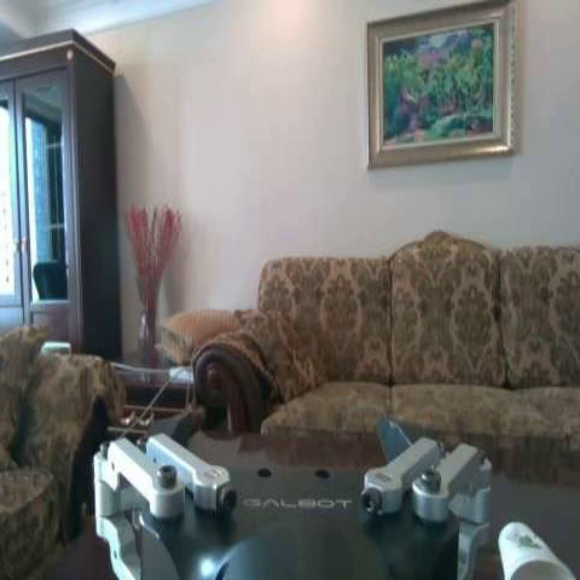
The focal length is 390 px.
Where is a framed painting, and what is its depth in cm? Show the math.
Position in the image: (441, 79)
Edges: (369, 84), (515, 83)
Size in the image = √((515 − 369)² + (84 − 83)²) = 146 px
True size ≈ 80.2 cm
Distance = focal length × true size / size in the image = 390 × 80.2 / 146 = 214.2 cm
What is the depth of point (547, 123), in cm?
216.6
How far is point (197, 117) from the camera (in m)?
2.751
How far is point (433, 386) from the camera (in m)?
1.904
